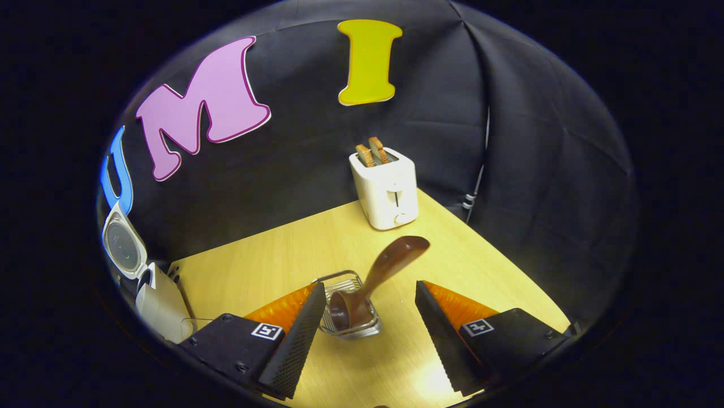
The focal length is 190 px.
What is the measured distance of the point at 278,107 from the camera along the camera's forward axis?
0.30m

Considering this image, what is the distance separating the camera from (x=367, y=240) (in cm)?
44.2

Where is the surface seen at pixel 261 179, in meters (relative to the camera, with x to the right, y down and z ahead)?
(-0.266, -0.086, 0.412)

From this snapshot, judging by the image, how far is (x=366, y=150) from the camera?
16.21 inches

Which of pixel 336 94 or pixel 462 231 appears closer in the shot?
pixel 336 94

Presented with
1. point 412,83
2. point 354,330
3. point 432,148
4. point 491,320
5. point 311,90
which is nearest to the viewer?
point 491,320

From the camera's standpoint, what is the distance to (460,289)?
282mm

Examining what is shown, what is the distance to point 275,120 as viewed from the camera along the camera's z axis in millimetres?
323

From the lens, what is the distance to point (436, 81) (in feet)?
1.17

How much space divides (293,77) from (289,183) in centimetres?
31.4

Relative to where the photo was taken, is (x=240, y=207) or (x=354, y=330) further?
(x=240, y=207)

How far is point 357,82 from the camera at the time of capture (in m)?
0.33

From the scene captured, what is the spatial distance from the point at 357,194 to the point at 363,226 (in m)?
0.14

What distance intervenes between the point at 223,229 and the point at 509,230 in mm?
947

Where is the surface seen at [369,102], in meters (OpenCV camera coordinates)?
(0.016, -0.305, 0.390)

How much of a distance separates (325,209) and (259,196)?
21.9cm

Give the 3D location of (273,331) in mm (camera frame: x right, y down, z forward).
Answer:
(-45, 70, 63)

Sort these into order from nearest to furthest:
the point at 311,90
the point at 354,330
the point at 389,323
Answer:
the point at 354,330 < the point at 389,323 < the point at 311,90

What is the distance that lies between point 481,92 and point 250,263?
89.7cm

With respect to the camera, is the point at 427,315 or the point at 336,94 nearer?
the point at 427,315

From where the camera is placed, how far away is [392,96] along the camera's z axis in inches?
15.63

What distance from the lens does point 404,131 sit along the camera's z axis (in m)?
0.48

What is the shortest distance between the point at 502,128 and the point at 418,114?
26.3 centimetres
